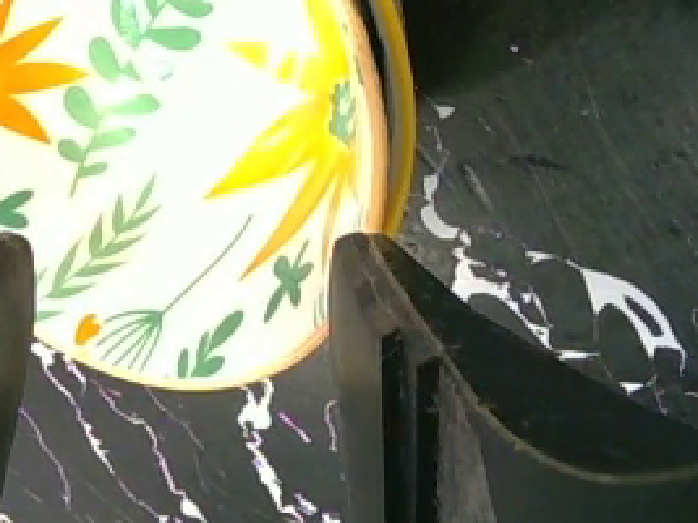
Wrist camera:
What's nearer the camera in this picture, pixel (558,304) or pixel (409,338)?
It looks like pixel (409,338) is nearer.

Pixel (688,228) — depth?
8.6 in, roughly.

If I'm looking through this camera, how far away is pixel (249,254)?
That's 8.5 in.

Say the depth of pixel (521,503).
Roughly 2.8 in from the viewpoint.

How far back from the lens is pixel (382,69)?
6.1 in, roughly.

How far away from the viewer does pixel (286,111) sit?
Somewhere near 8.5 in.

